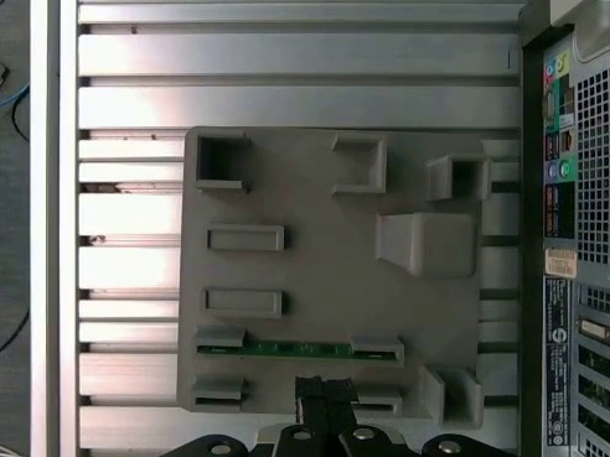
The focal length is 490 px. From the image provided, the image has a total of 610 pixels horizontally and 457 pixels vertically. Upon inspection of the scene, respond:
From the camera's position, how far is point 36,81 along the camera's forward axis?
35.5 centimetres

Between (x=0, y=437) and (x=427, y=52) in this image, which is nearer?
(x=427, y=52)

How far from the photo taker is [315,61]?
35.7 centimetres

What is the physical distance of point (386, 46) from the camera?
0.358m

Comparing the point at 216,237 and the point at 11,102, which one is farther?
the point at 11,102

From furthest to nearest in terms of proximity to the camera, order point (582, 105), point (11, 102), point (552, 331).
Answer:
point (11, 102)
point (552, 331)
point (582, 105)

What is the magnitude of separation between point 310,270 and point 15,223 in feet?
3.580

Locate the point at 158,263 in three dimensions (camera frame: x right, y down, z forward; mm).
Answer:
(-108, 25, 360)

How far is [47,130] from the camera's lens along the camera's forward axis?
35.5cm

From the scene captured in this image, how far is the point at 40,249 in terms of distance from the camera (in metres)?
0.357

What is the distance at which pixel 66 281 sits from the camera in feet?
1.177

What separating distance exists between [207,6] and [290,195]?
0.503ft

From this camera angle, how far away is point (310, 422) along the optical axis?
136 millimetres

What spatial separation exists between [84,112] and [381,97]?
0.220 m

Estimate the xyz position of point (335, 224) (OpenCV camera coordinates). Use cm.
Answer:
(2.2, -0.3, 35.5)

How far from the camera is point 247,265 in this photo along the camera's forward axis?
13.91 inches

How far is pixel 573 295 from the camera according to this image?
0.324 metres

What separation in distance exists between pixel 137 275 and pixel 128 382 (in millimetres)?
79

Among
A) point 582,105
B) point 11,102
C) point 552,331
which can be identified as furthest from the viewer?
point 11,102

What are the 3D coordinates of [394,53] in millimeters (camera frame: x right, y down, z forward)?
(66, -129, 358)

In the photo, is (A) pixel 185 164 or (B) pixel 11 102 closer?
(A) pixel 185 164

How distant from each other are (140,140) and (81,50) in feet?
0.268

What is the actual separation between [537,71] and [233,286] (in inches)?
10.35
